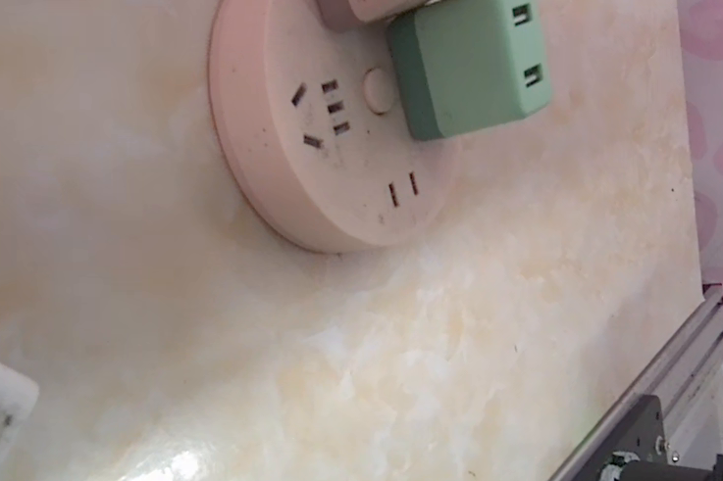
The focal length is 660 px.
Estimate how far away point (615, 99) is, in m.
0.446
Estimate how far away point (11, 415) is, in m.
0.139
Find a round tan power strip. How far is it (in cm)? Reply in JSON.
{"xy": [331, 168], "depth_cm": 21.1}
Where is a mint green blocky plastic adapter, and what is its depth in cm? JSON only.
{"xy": [468, 41], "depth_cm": 20.7}
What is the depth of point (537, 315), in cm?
36.8
